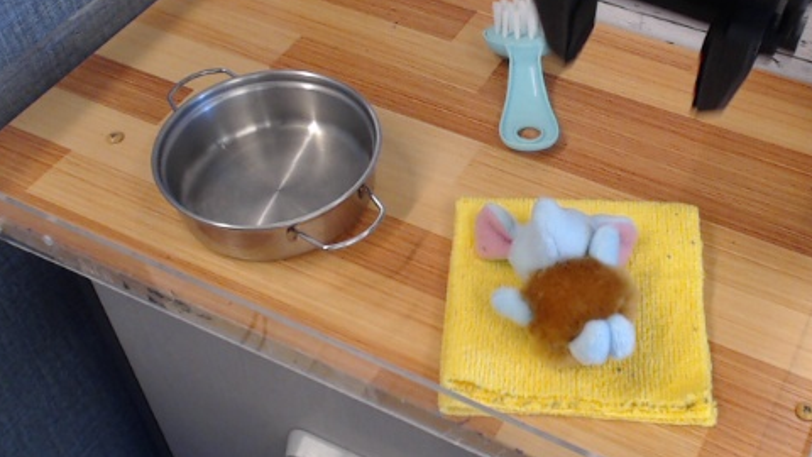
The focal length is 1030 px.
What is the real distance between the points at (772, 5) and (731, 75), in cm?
2.8
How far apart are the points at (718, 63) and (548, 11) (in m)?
0.062
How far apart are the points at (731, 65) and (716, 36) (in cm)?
1.3
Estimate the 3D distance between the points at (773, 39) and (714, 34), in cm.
1.9
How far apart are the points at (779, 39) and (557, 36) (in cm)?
8.0
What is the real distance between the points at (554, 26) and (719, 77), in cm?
6.2
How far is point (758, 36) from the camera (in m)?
0.329
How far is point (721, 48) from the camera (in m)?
0.337
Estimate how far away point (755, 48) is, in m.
0.332
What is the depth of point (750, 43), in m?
0.330
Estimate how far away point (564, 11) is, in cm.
35.8
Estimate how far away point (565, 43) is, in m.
0.374
